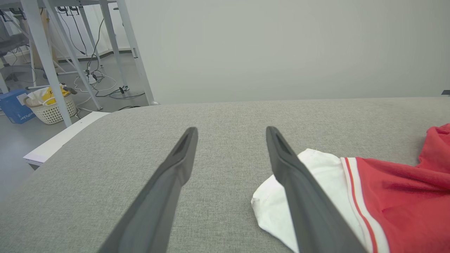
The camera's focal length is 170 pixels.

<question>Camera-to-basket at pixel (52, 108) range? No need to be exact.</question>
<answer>Depth: 105 cm.</answer>
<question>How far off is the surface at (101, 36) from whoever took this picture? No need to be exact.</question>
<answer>Somewhere near 239 cm.</answer>
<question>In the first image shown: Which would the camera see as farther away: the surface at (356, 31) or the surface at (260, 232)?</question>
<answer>The more distant is the surface at (356, 31).</answer>
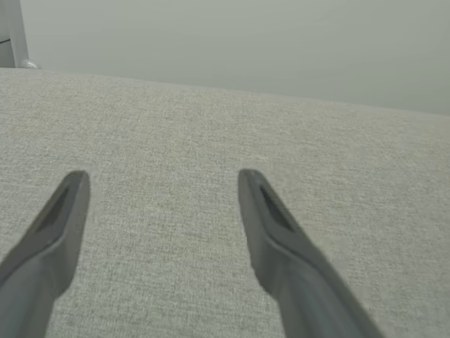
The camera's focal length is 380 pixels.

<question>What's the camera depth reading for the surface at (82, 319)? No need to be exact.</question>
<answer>Depth: 16 cm.</answer>
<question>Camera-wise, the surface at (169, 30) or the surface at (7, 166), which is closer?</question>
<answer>Pretty sure it's the surface at (7, 166).</answer>
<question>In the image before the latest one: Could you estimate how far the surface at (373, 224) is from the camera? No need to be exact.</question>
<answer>Its depth is about 16 cm.</answer>
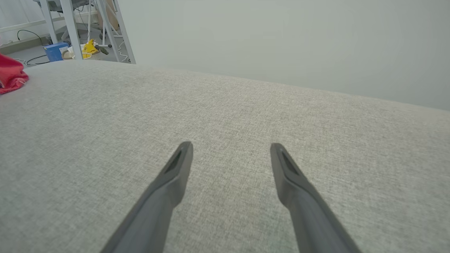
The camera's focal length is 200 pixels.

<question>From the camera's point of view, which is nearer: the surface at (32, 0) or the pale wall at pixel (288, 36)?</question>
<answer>That's the pale wall at pixel (288, 36).</answer>
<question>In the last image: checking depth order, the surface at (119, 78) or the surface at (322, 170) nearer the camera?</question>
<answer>The surface at (322, 170), it seems.</answer>
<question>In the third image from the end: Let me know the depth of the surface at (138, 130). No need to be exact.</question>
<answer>About 34 cm from the camera.</answer>
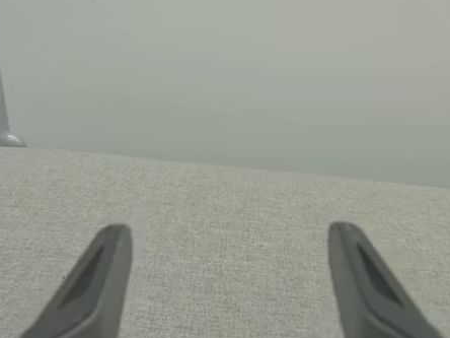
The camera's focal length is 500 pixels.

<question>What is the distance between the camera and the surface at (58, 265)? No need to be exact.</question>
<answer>I'd say 28 cm.</answer>
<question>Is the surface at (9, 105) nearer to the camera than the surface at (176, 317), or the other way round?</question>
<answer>That's the surface at (176, 317).</answer>
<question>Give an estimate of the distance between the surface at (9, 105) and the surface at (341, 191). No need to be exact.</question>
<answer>50 cm</answer>
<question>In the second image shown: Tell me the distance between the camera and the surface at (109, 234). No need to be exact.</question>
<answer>It's 19 cm away.</answer>
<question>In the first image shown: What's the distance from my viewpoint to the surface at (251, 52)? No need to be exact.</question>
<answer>It's 57 cm away.</answer>
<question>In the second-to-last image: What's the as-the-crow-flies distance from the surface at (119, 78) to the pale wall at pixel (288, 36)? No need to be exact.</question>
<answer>Close to 37 cm.</answer>
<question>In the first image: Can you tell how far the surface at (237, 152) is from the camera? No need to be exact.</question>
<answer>Depth: 26 cm.</answer>
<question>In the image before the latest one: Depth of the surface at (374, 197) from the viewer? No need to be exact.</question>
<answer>About 11 cm from the camera.</answer>
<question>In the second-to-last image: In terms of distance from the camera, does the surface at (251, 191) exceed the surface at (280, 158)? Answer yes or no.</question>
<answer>Yes</answer>
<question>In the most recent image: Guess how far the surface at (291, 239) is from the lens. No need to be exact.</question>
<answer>Depth: 33 cm.</answer>
